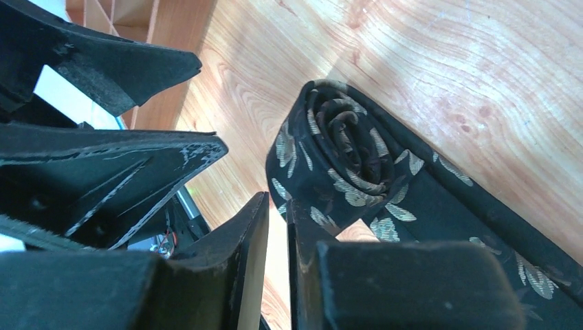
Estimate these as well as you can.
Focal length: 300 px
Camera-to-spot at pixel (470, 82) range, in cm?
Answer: 14.3
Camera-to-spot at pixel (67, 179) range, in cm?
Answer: 12.5
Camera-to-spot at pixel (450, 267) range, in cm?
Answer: 3.2
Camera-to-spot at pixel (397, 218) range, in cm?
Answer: 16.9
